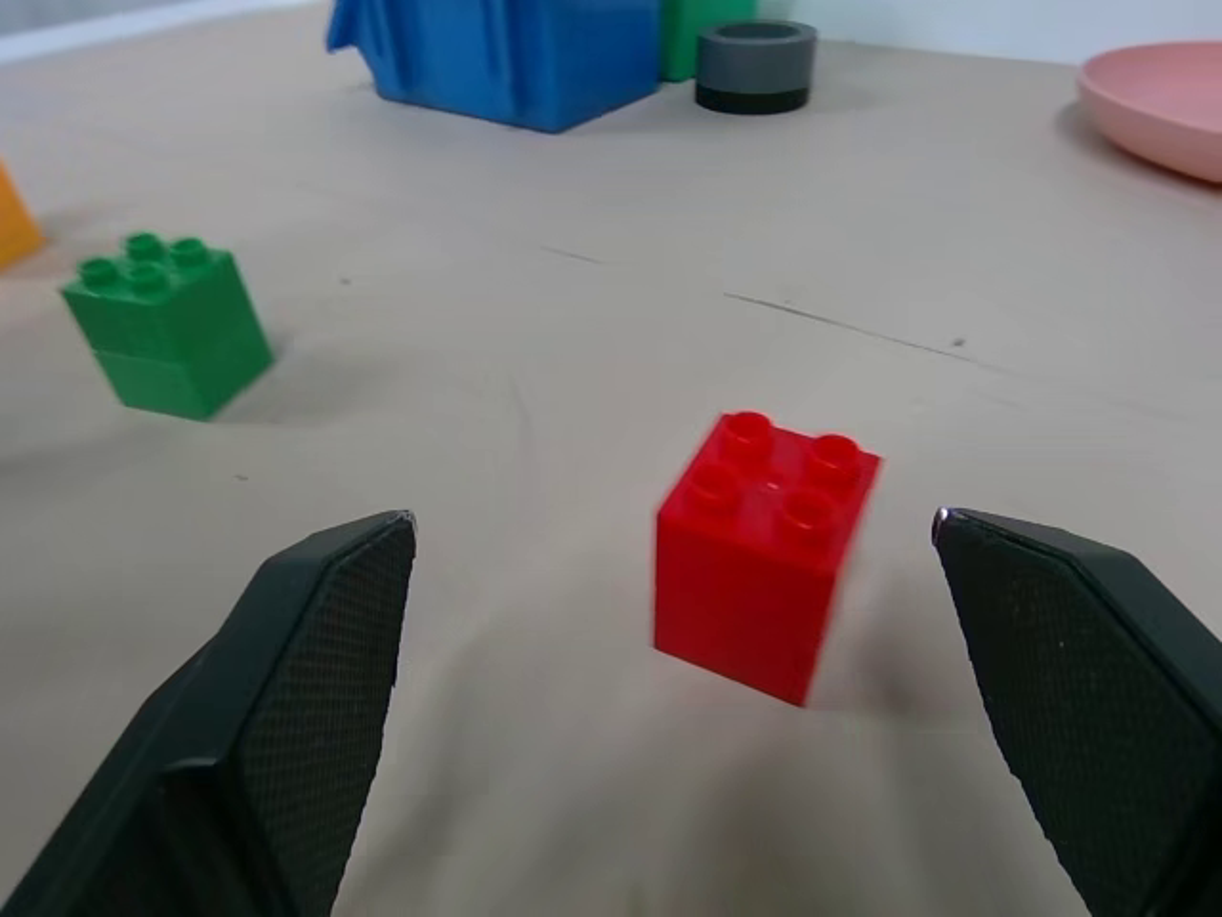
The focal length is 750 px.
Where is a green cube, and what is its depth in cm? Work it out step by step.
Position in the image: (163, 314)
Edges: (128, 241), (219, 409)
Apparent size = √((219 - 128)² + (409 - 241)²) = 191 px
Physical size ≈ 4.9 cm
Depth = focal length · physical size / apparent size = 750 · 4.9 / 191 = 19.2 cm
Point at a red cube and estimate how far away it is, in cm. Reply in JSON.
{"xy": [757, 524], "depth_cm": 11.8}
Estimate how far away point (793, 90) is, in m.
0.395
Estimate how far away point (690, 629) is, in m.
0.133
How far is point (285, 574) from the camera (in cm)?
7.5
